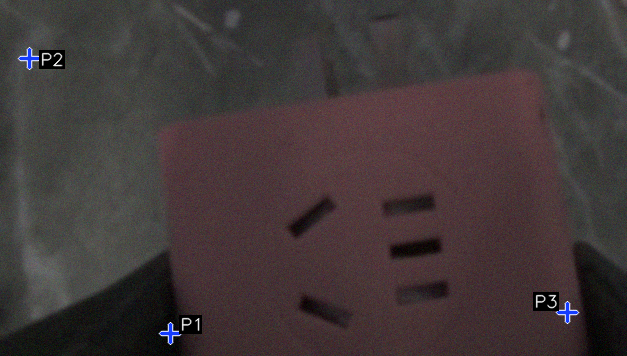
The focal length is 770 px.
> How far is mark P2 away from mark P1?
That's roughly 220 mm.
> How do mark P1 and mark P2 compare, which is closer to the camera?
Mark P1 is nearer.
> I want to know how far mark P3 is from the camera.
Around 109 mm.
